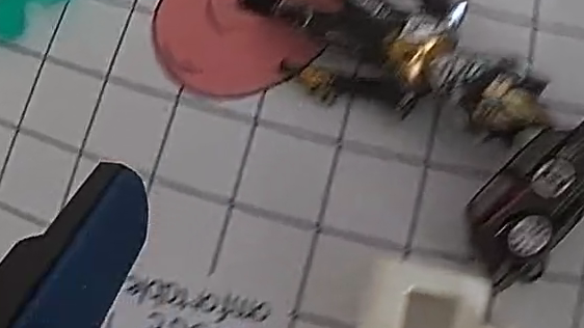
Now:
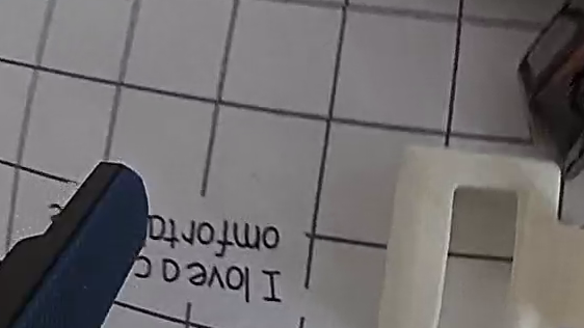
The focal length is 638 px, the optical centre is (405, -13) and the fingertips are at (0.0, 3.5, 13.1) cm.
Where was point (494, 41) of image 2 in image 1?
[450, 184]
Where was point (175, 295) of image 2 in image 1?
out of view
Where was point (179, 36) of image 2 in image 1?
[204, 147]
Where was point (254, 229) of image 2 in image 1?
[249, 304]
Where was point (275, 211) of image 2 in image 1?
[268, 291]
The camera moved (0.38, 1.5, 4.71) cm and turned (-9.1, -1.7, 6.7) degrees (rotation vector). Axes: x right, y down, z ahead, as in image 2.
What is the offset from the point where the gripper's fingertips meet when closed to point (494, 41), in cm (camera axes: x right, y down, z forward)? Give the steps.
In image 1: (450, 184)
Lens distortion: too large to triangulate
Estimated depth ≈ 15.5 cm
Right of the camera = (x - centre x) × depth / focal length = (494 - 405) × 15.5 / 638 = 2.2 cm
Down from the camera = (y - centre y) × depth / focal length = (41 - (-13)) × 15.5 / 638 = 1.3 cm
Offset = (right, down, depth) - fingertips = (2.2, 1.3, 15.5) - (0.0, 3.5, 13.1) = (2.2, -2.2, 2.4) cm
Would closing now pinch that exact spot? no
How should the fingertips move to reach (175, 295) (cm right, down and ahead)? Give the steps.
In image 1: out of view, so can't triangulate
Estimated depth ≈ 13.8 cm
Right of the camera ≈ -5.7 cm
Down from the camera ≈ 7.7 cm
Offset = (right, down, depth) - fingertips = (-5.7, 7.7, 13.8) - (0.0, 3.5, 13.1) = (-5.7, 4.2, 0.7) cm
Would closing now pinch that exact spot? no
